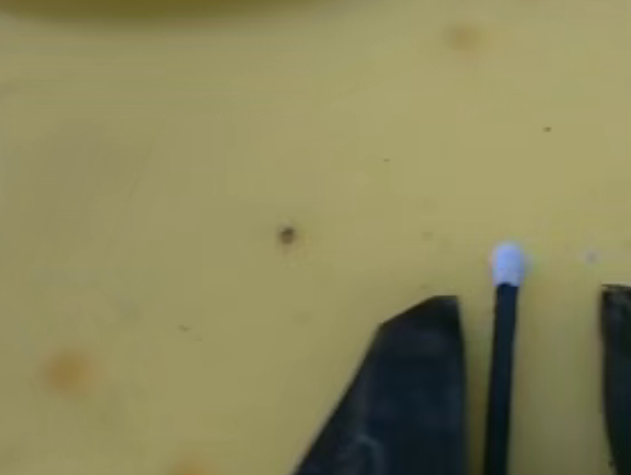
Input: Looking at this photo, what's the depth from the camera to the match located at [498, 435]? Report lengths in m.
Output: 0.09
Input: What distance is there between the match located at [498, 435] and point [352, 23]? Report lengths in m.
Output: 0.07
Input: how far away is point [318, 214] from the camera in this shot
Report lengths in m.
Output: 0.11
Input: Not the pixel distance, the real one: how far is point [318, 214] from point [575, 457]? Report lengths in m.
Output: 0.04
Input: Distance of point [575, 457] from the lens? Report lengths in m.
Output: 0.09
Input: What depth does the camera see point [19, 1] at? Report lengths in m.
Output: 0.14
